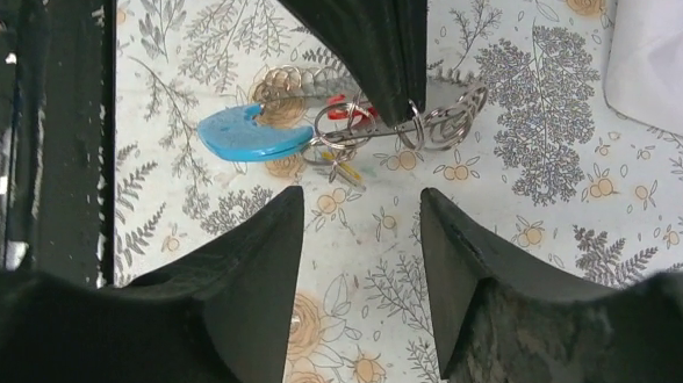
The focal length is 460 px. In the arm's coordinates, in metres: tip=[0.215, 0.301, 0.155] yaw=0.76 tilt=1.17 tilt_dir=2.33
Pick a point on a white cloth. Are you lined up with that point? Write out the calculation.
White cloth: at (667, 80)
Where the gripper would land if lowered straight down: (365, 239)
Offset right in the image: about 0.196 m
Offset up in the image: about 0.098 m
Image right, in the arm's axes = (cos(yaw), sin(yaw)) = (cos(0.76), sin(0.76)) = (0.725, 0.689)
Image up, in the arm's axes = (-sin(yaw), cos(yaw)) = (-0.689, 0.725)
Move = offset right * image right + offset up * image up = 0.196 * (0.725, 0.689) + 0.098 * (-0.689, 0.725) = (0.075, 0.206) m
New position = tip + move = (0.215, 0.301) + (0.075, 0.206) = (0.290, 0.507) m
Distance to move = sqrt(0.075^2 + 0.206^2) = 0.219 m
Lined up (within 0.02 m)? 0.219 >= 0.02, so no
